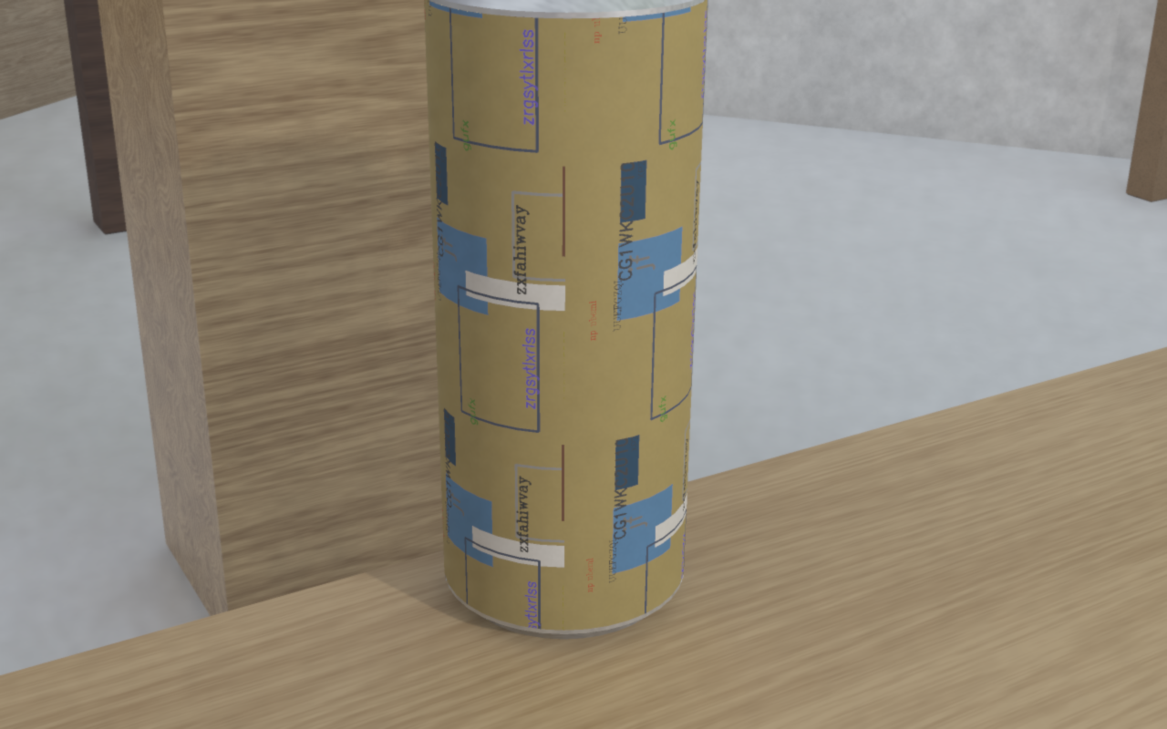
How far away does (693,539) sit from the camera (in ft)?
1.113

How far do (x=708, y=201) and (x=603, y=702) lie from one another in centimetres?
274.3

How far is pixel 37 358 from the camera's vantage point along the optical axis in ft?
7.287

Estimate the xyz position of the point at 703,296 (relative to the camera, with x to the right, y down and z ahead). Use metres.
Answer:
(0.206, -0.117, 2.487)

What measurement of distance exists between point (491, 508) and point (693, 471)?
1624 millimetres

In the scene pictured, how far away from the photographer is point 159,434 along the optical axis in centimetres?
162.3

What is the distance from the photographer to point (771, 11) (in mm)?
3495

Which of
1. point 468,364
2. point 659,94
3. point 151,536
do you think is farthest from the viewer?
point 151,536

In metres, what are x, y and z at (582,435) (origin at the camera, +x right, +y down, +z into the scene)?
(0.000, 0.014, 0.278)

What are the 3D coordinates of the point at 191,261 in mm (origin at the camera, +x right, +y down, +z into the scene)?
(-363, -96, 1340)

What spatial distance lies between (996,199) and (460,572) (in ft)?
9.460

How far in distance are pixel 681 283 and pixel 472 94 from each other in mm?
55

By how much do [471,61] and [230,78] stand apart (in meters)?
1.103

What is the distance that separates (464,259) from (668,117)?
4.7cm

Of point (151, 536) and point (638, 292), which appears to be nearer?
point (638, 292)

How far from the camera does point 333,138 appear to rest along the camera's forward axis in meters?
1.368

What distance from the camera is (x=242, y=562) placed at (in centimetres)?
148.3

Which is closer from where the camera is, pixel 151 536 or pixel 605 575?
pixel 605 575

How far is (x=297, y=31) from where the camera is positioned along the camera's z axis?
1.314 metres

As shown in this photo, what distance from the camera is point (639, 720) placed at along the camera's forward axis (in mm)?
278

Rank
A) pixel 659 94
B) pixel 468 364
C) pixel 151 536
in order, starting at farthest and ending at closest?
pixel 151 536 > pixel 468 364 > pixel 659 94

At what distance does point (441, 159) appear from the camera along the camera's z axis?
27.0cm

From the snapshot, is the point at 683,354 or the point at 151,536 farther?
the point at 151,536
